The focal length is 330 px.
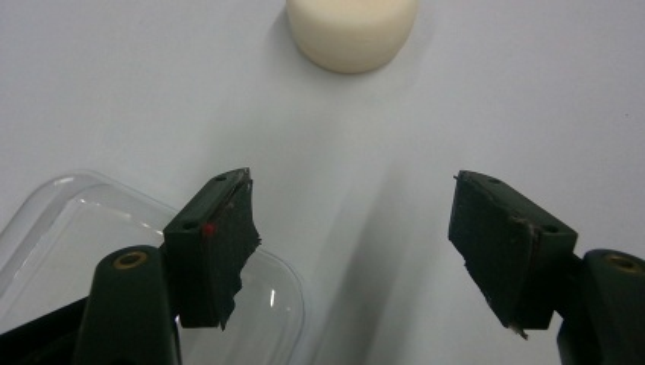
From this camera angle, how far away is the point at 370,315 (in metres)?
0.14

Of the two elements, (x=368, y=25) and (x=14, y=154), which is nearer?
(x=368, y=25)

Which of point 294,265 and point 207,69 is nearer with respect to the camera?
point 294,265

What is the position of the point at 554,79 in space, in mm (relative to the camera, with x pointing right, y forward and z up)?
(121, 171, 54)

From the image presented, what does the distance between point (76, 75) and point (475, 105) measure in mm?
222

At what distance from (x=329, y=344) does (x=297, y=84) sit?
12.9 cm

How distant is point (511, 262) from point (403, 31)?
0.413ft

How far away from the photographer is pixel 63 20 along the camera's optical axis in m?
0.20

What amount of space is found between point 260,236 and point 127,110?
0.343 feet

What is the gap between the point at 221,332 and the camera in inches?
5.68

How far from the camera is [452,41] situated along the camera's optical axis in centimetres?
18.2

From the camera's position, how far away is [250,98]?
17.8 cm

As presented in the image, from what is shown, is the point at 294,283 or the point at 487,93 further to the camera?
the point at 487,93

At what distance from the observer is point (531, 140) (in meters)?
0.16

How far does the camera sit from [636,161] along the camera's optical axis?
156 mm

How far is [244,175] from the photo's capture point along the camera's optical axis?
9.8cm

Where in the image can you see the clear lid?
(98, 251)

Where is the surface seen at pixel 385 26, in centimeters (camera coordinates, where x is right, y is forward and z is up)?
(2.8, 14.8, 7.0)
